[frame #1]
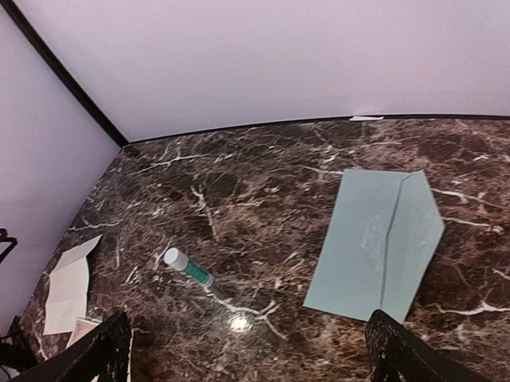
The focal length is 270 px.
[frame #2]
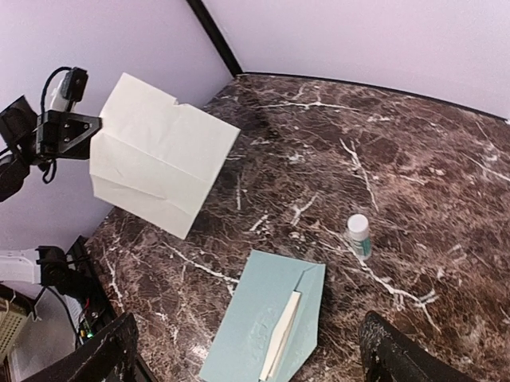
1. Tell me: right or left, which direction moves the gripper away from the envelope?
Right.
